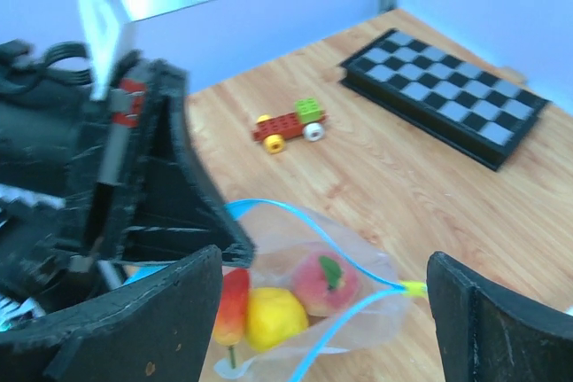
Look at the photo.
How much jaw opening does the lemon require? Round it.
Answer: 2 inches.
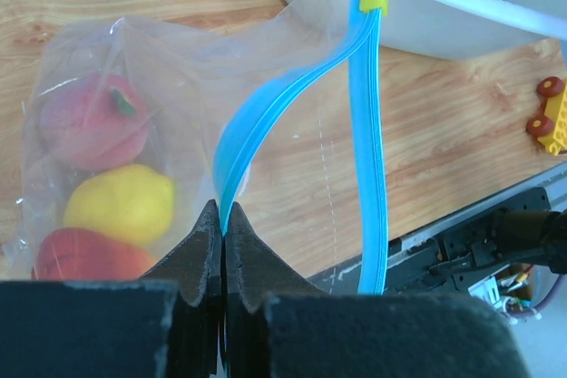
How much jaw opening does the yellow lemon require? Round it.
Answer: 3 inches.
